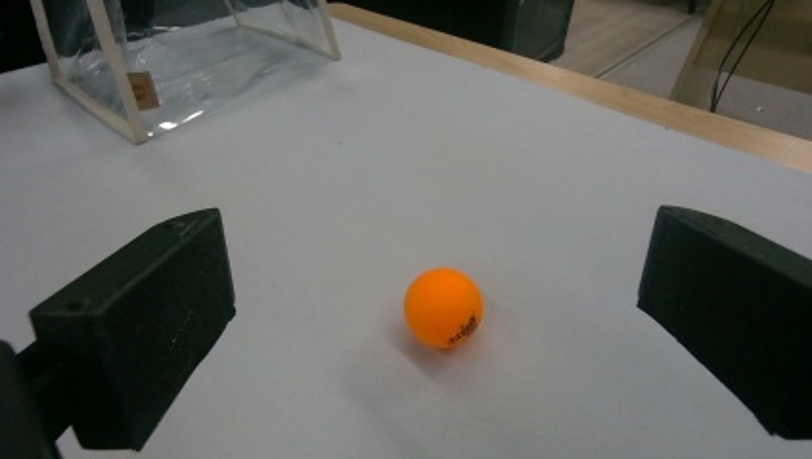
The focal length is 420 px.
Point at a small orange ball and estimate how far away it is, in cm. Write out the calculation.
Position in the image: (443, 308)
Edges: (414, 337), (471, 280)
Size in the image = sqrt((471 - 414)^2 + (337 - 280)^2) = 81 px
Actual size: about 3.9 cm
Depth = focal length * actual size / size in the image = 420 * 3.9 / 81 = 20.2 cm
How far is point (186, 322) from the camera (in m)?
0.072
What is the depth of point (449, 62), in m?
0.475
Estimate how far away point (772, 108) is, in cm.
162.7
